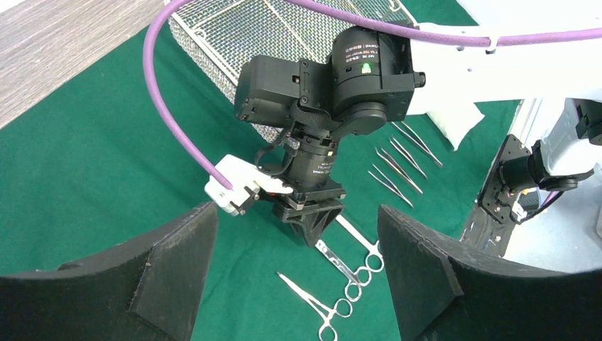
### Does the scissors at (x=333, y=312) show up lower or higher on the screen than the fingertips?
lower

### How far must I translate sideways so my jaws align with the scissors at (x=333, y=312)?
4.8 cm right

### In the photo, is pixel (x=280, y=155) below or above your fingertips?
above

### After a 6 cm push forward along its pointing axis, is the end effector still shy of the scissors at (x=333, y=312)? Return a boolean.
false

